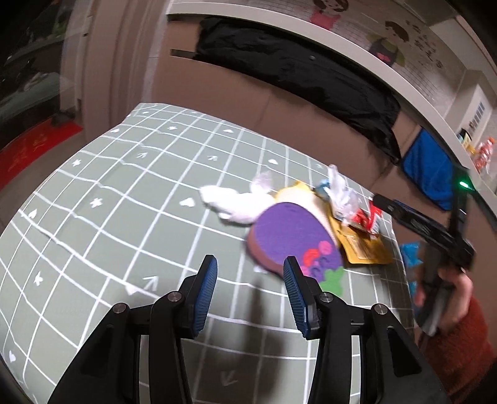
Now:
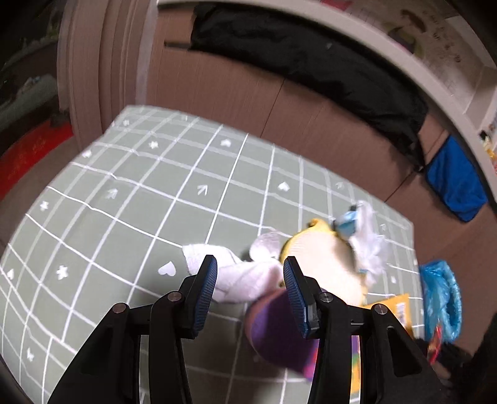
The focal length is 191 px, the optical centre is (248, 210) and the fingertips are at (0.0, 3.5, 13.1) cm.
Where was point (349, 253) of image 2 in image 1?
[326, 205]
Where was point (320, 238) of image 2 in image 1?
[302, 193]
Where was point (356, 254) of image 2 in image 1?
[331, 201]
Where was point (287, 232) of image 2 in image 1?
[276, 189]
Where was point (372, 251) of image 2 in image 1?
[344, 199]
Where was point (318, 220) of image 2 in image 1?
[300, 181]
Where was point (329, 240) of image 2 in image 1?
[309, 195]
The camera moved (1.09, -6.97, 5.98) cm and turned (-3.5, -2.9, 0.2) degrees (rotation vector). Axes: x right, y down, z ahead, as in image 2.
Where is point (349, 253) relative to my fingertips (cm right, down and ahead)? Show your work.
Match in image 1: (326, 205)
Lens distortion: too large to triangulate
Depth by eye ~ 19.0 cm
Right of the camera ~ 11.3 cm
Down from the camera ~ 4.9 cm
From the fingertips = (right, down, depth) - fingertips = (11.3, 4.9, 19.0) - (0.0, 3.5, 13.1) = (11.3, 1.4, 5.9) cm
Would the fingertips close on that exact spot? no
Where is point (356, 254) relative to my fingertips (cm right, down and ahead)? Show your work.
Match in image 1: (331, 201)
Lens distortion: too large to triangulate
Depth by eye ~ 16.1 cm
Right of the camera ~ 10.4 cm
Down from the camera ~ 4.3 cm
From the fingertips = (right, down, depth) - fingertips = (10.4, 4.3, 16.1) - (0.0, 3.5, 13.1) = (10.4, 0.8, 3.0) cm
Would the fingertips close on that exact spot? no
